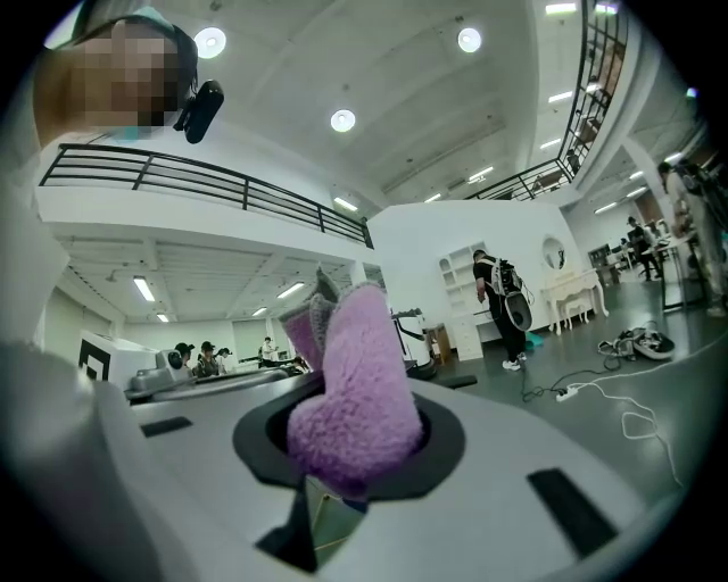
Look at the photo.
i need the depth for the point at (439,249)
Answer in feet.
9.7 feet
Which one is deeper in the image, the point at (444,268) or the point at (416,179)?
The point at (416,179)
Estimate the distance between the camera and the point at (457,284). Answer in feet.
8.8 feet
